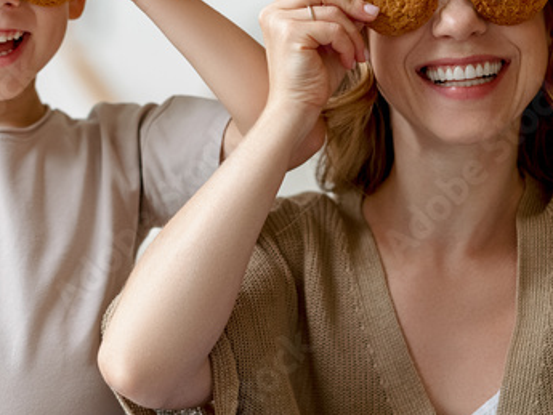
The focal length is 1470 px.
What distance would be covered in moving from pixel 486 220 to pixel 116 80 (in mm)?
2404

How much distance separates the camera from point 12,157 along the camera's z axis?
5.22ft

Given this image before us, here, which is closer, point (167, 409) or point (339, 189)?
point (167, 409)

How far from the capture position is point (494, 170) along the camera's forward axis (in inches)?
63.8

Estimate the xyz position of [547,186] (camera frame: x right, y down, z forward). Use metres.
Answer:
(0.30, -0.02, 1.65)

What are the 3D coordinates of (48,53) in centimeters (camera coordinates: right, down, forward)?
(-24, -17, 158)

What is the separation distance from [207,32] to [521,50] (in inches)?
13.0

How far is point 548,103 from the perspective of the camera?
65.7 inches

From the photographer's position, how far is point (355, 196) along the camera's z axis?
166 centimetres

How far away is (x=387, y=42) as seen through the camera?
1.51 m

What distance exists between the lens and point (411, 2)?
4.76 ft

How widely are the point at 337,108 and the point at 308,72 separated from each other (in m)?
0.23

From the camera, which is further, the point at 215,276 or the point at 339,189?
the point at 339,189

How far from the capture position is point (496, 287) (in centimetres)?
159

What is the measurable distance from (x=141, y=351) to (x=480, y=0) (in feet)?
1.59

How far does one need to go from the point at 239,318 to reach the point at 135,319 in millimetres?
144

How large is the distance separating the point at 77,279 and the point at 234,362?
226 millimetres

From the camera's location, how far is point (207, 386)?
1.42m

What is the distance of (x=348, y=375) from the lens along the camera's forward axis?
1496 mm

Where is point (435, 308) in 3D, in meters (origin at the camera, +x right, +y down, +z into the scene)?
(0.17, 0.11, 1.56)

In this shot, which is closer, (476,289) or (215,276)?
(215,276)
